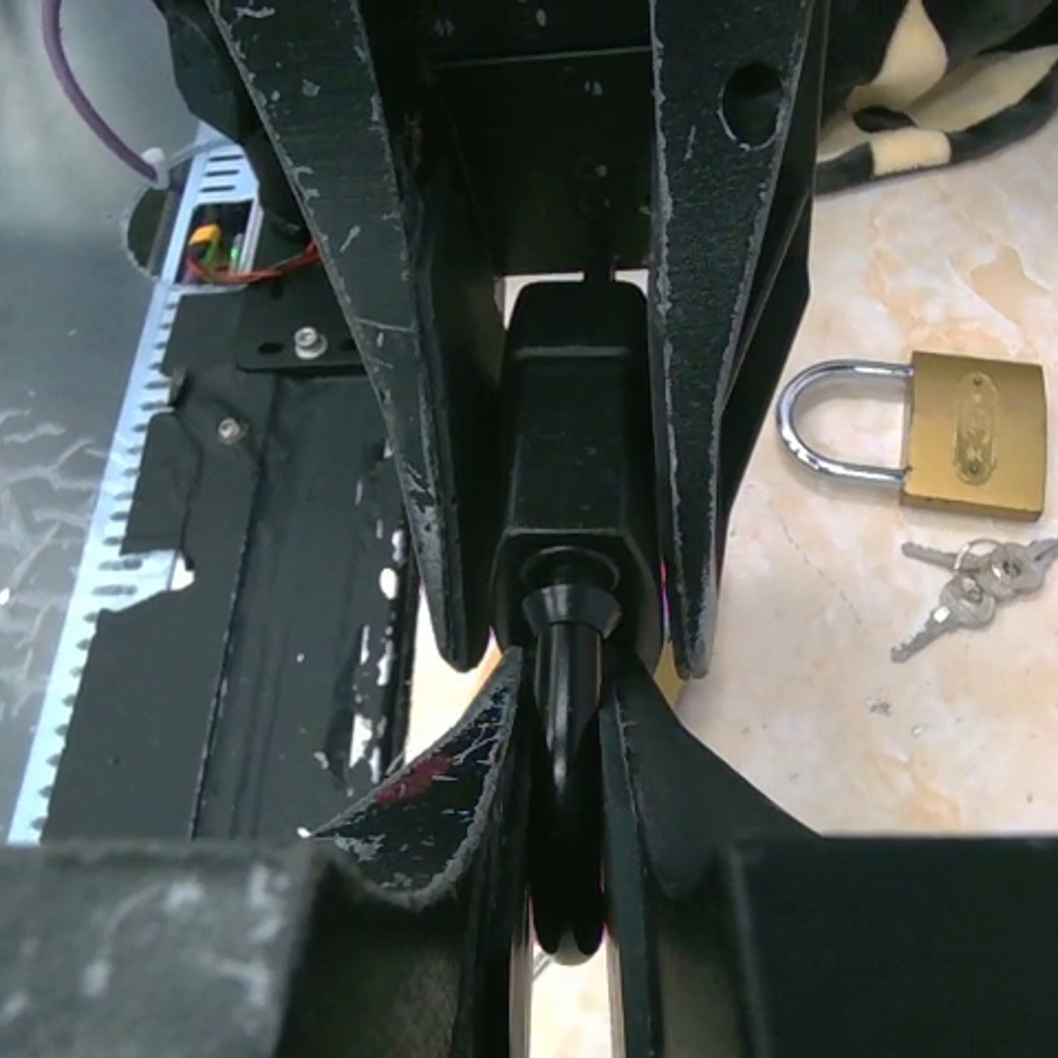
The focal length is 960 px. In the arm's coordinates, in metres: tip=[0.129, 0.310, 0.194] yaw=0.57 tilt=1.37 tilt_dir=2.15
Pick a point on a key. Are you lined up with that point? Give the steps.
Key: pixel (964, 611)
Going straight down, the gripper lands at: (579, 667)
Error right in the image ≈ 0.125 m
Error up in the image ≈ 0.085 m
Image right, in the arm's axes = (cos(yaw), sin(yaw)) = (cos(0.57), sin(0.57)) = (0.842, 0.540)
Image up, in the arm's axes = (-sin(yaw), cos(yaw)) = (-0.540, 0.842)
Move = error right * image right + error up * image up = 0.125 * (0.842, 0.540) + 0.085 * (-0.540, 0.842) = (0.059, 0.139) m
Goal = tip + move = (0.129, 0.310) + (0.059, 0.139) = (0.188, 0.449) m
Length of the move = sqrt(0.059^2 + 0.139^2) = 0.151 m
Lined up (within 0.02 m)? 0.151 >= 0.02, so no
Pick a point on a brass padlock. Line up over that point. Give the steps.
Brass padlock: pixel (970, 472)
Going straight down, the gripper lands at: (579, 667)
Error right in the image ≈ 0.132 m
Error up in the image ≈ 0.135 m
Image right, in the arm's axes = (cos(yaw), sin(yaw)) = (cos(0.57), sin(0.57)) = (0.842, 0.540)
Image up, in the arm's axes = (-sin(yaw), cos(yaw)) = (-0.540, 0.842)
Move = error right * image right + error up * image up = 0.132 * (0.842, 0.540) + 0.135 * (-0.540, 0.842) = (0.038, 0.185) m
Goal = tip + move = (0.129, 0.310) + (0.038, 0.185) = (0.167, 0.495) m
Length of the move = sqrt(0.038^2 + 0.185^2) = 0.189 m
Lined up already (within 0.02 m)? 0.189 >= 0.02, so no
